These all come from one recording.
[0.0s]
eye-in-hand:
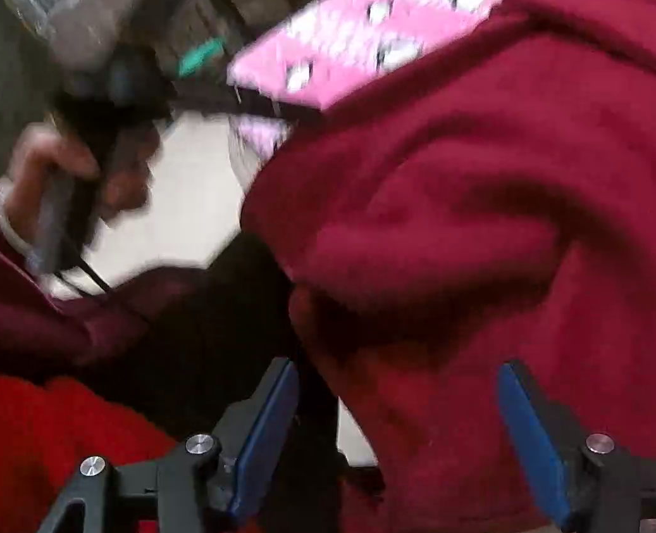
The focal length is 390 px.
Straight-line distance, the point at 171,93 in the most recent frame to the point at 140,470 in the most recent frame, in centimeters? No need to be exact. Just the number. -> 19
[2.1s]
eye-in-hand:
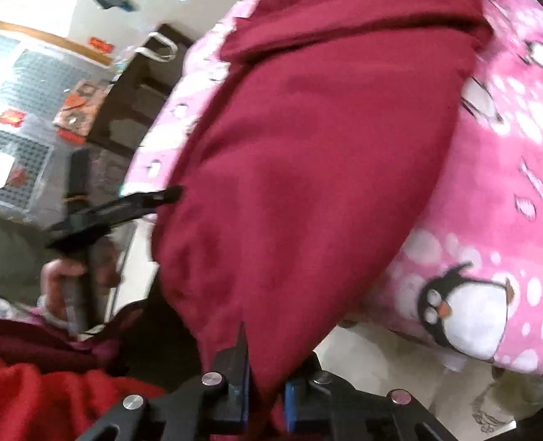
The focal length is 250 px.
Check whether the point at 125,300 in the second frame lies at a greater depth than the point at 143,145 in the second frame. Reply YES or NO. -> YES.
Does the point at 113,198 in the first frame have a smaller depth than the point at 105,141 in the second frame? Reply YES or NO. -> YES.
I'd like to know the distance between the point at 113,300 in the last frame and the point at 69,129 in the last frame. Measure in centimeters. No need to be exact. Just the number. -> 166
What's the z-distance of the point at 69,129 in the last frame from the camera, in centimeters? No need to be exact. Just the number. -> 154
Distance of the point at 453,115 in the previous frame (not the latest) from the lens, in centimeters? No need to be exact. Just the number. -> 23
